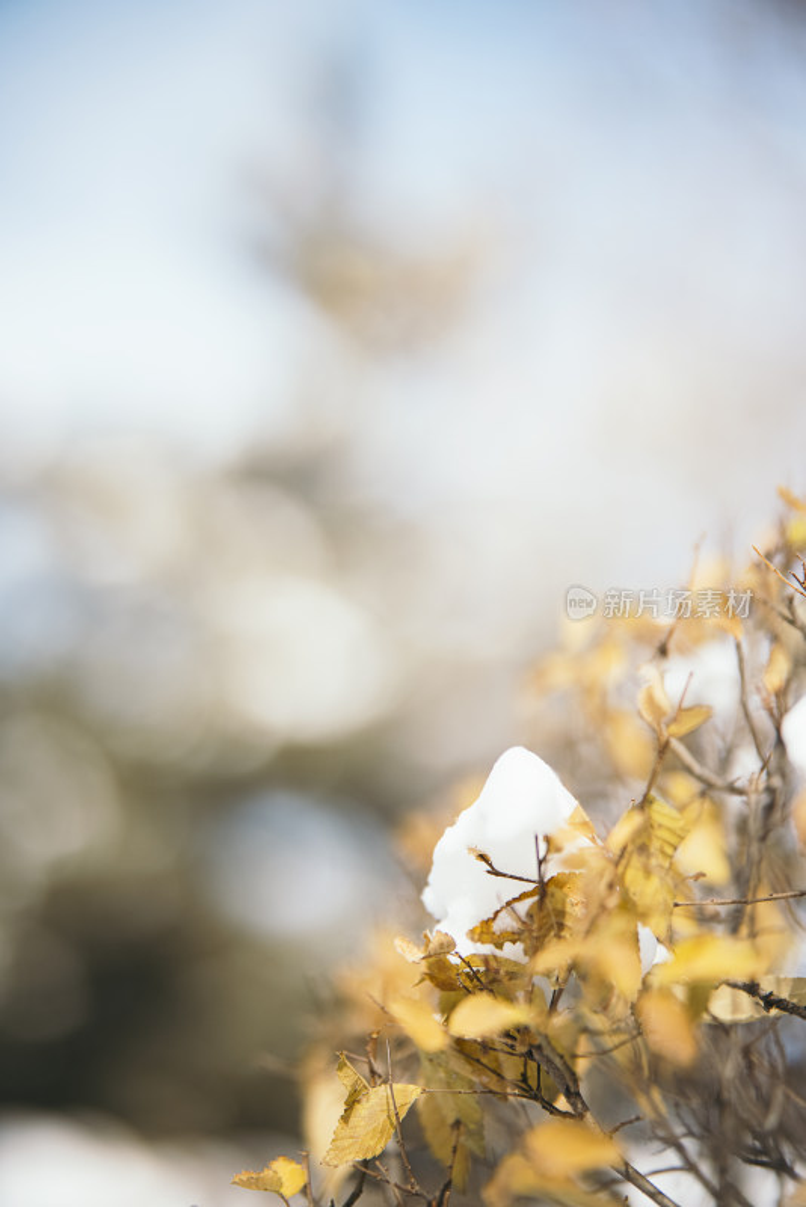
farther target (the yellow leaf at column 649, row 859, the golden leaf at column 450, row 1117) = golden leaf
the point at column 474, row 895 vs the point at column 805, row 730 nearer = point at column 474, row 895
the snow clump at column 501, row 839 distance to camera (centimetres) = 21.2
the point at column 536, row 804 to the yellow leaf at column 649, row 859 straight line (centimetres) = 2.9
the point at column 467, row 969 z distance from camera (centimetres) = 21.3
